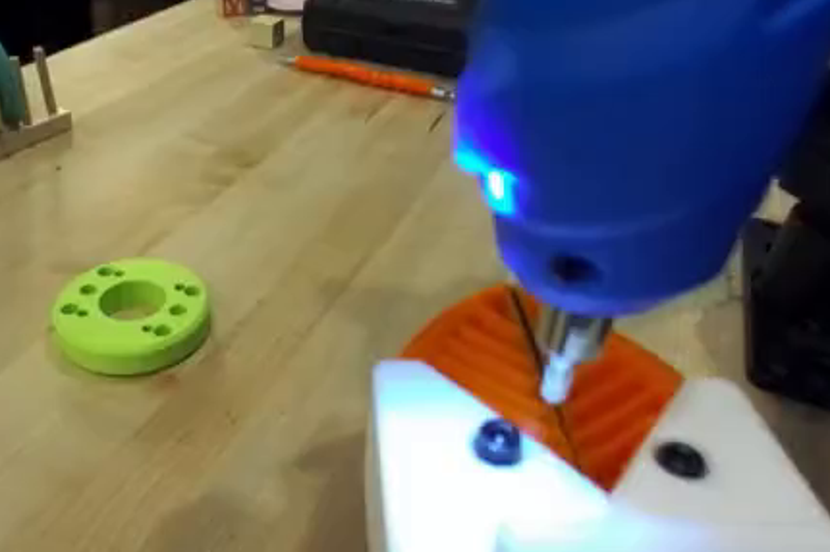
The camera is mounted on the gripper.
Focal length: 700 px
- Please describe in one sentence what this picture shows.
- The picture shows a wooden tabletop viewed from close to a blue tool with a glowing light and white and orange parts below it, with a round green piece with holes lying to the left and several other items towards the back.
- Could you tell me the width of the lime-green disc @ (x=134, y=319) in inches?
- 3.4 inches
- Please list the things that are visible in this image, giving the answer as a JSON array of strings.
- ["wooden tabletop", "round green piece with holes", "blue tool with a glowing light", "orange ridged part", "white parts with dark screws", "orange pencil or pen", "black case", "small wooden cube", "wooden rack with upright pegs", "black object at the right edge"]
